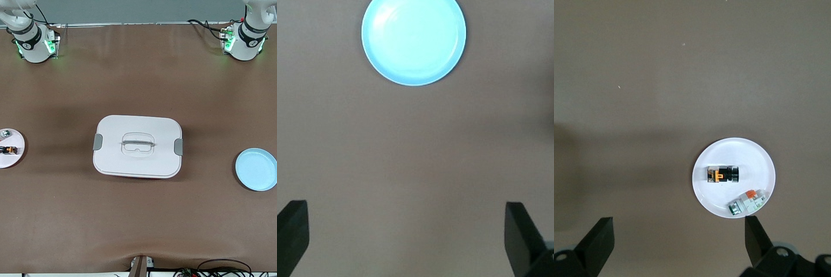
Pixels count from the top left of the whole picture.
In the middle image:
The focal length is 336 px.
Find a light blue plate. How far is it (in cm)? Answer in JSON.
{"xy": [413, 32], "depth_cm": 60.6}
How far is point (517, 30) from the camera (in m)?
0.61
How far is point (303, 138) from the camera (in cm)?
64.6
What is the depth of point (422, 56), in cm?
61.3
